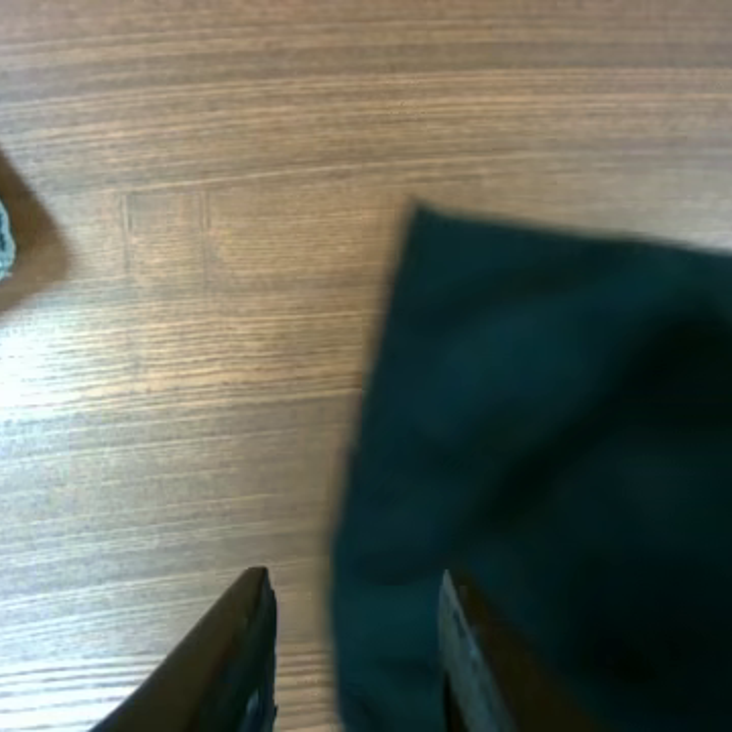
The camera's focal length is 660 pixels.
**Should the end effector go left or right so it's aligned with the black fabric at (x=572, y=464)?**
right

**How far ahead of the fingertips, in the direction they point, is the black fabric?**
around 20.5 cm

